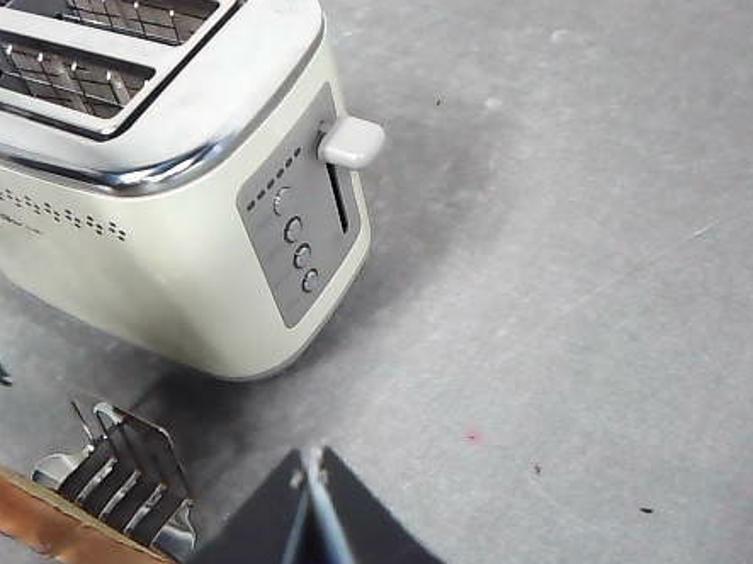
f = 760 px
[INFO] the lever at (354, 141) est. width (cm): 2.8
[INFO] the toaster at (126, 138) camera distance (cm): 32.5
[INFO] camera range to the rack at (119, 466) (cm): 43.5
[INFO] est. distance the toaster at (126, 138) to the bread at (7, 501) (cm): 15.4
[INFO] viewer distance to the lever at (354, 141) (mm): 364
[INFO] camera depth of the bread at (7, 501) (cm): 28.0
